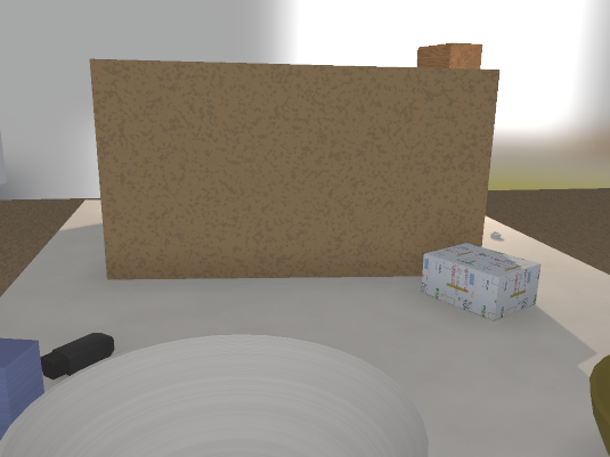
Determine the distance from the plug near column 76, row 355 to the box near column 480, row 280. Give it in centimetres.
34
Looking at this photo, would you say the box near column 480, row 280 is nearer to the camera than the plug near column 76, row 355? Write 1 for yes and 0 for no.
0
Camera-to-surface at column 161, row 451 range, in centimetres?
30
